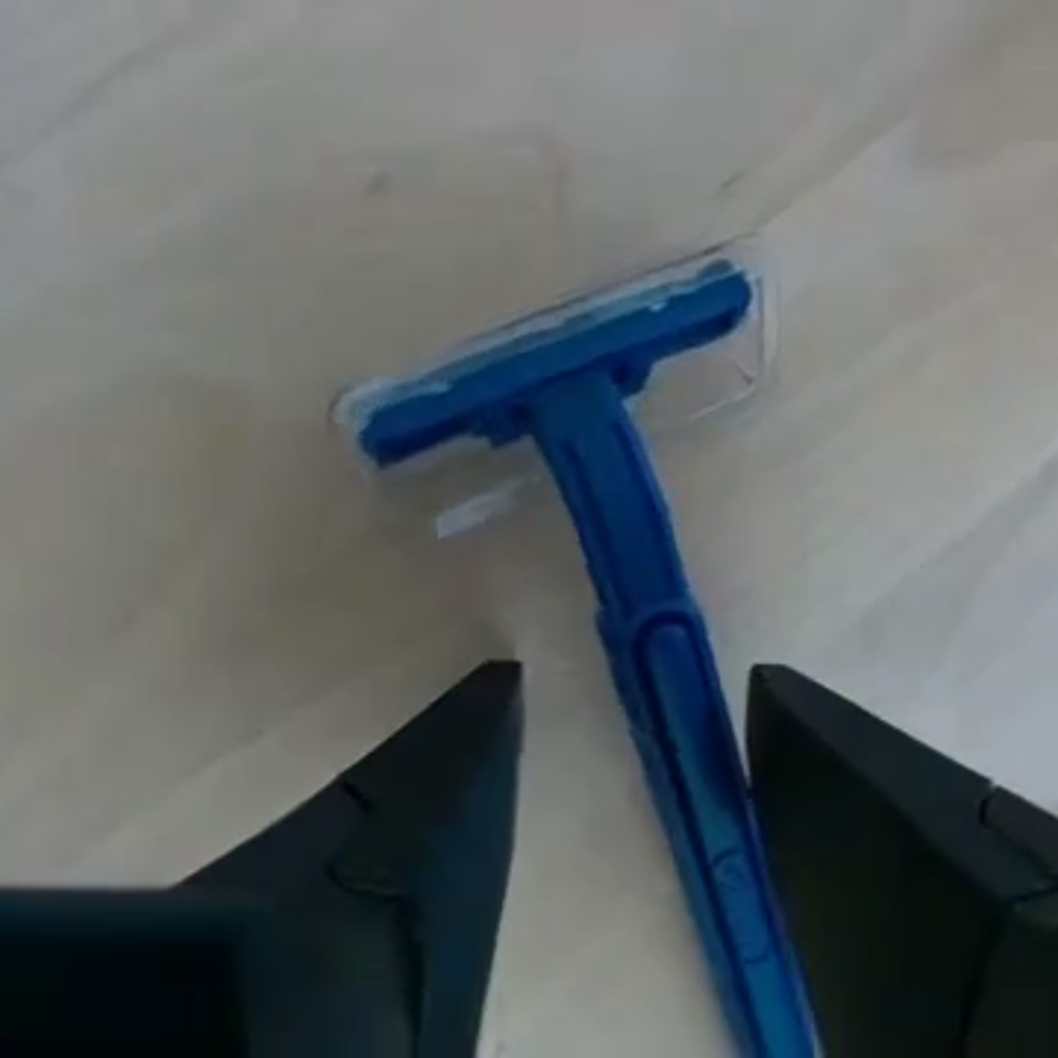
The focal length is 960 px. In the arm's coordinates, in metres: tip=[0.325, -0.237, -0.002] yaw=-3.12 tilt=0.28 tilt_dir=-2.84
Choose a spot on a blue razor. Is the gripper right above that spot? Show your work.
Blue razor: at (603, 504)
Going straight down, the gripper lands at: (628, 705)
Offset right in the image ≈ -0.005 m
Offset up in the image ≈ 0.026 m
Image right, in the arm's axes = (cos(yaw), sin(yaw)) = (cos(-3.12), sin(-3.12)) = (-1.000, -0.022)
Image up, in the arm's axes = (-sin(yaw), cos(yaw)) = (0.022, -1.000)
Move = offset right × image right + offset up × image up = -0.005 × (-1.000, -0.022) + 0.026 × (0.022, -1.000) = (0.006, -0.026) m
New position = tip + move = (0.325, -0.237) + (0.006, -0.026) = (0.331, -0.263) m
Distance to move = √(0.006² + (-0.026)²) = 0.027 m
Lined up (within 0.02 m)? 0.027 ≥ 0.02, so no
